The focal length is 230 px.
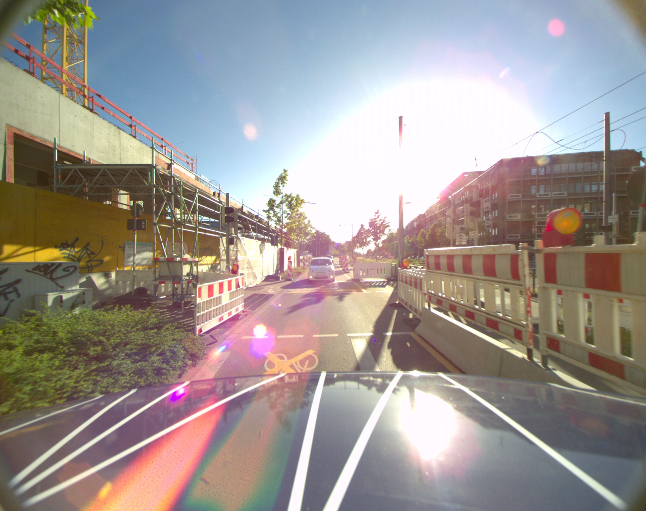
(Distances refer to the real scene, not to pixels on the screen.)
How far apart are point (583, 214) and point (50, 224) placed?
6821cm

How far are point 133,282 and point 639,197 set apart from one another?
11554 millimetres

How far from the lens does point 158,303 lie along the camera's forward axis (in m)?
6.36

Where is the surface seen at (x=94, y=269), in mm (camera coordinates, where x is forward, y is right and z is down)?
(6539, -6611, 326)

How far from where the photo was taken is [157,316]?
611cm

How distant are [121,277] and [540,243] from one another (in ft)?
207

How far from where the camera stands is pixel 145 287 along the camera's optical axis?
6.88m

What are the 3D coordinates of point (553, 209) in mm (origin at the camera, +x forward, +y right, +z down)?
(45315, 45717, -9608)

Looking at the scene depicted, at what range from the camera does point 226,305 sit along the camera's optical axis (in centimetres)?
513

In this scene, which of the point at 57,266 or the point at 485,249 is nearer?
the point at 57,266

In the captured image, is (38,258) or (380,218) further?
(380,218)

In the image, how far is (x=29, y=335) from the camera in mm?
2704

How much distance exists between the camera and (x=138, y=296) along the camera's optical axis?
22.0 feet

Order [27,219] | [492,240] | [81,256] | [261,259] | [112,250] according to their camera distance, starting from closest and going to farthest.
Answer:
1. [27,219]
2. [81,256]
3. [112,250]
4. [261,259]
5. [492,240]

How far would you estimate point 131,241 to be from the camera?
25.4ft

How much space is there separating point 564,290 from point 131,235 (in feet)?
34.1

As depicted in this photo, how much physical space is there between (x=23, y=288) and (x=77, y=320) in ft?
2.55

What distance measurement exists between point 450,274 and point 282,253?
1526 cm

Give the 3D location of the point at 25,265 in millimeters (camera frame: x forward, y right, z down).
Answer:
(5062, -6661, 159)

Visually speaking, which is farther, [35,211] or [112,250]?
[112,250]

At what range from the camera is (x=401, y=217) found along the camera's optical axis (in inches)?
531

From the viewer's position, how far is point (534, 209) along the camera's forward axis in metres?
48.5

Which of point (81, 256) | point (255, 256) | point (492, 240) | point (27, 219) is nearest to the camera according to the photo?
point (27, 219)
